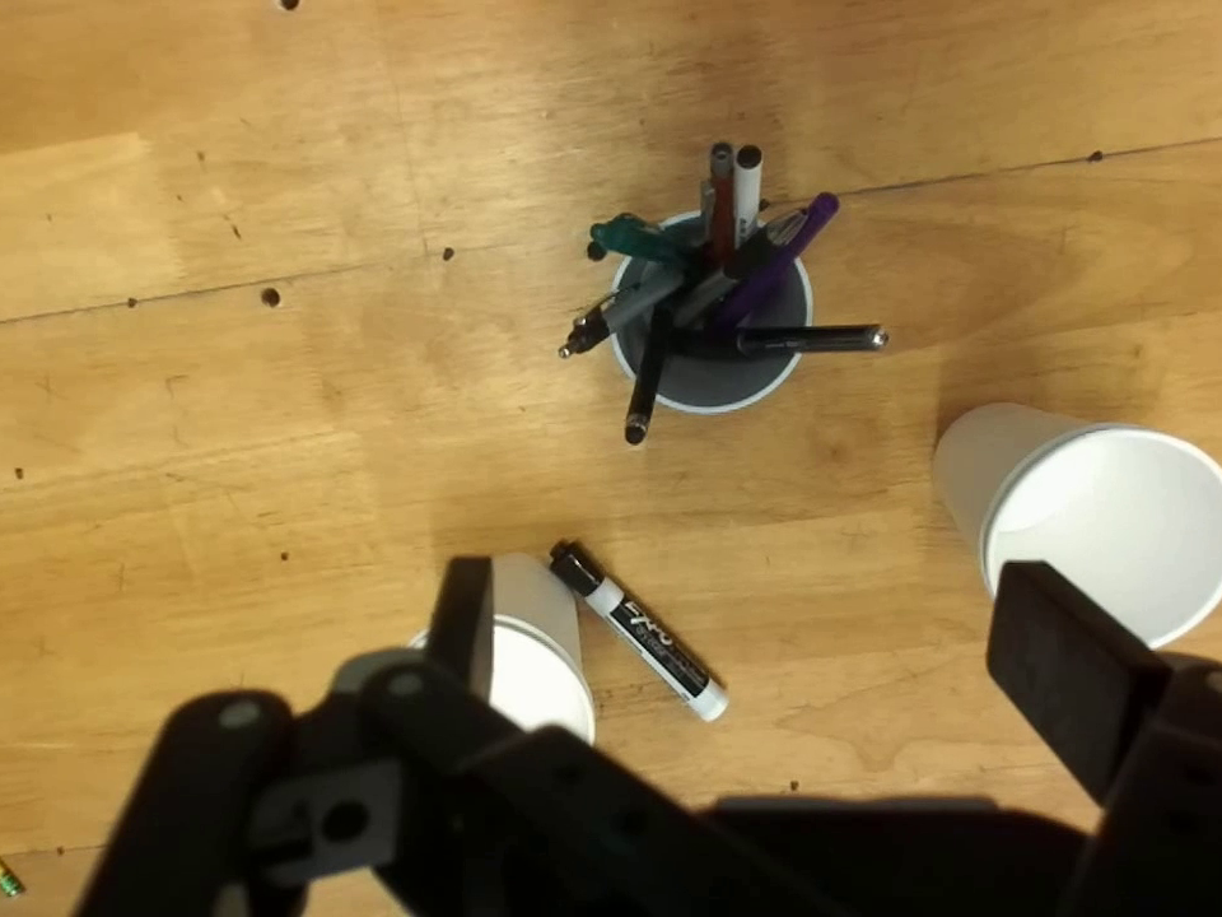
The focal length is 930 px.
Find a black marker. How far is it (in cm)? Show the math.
Position in the image: (651, 643)
Endpoints: (555, 545), (723, 711)
Apparent size = sqrt((723 - 555)^2 + (711 - 545)^2) = 236 px
Real size ≈ 12.3 cm
Distance from the camera = focal length * real size / apparent size = 930 * 12.3 / 236 = 48.5 cm
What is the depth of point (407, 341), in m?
0.456
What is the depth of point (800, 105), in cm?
41.5
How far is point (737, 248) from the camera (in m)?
0.351
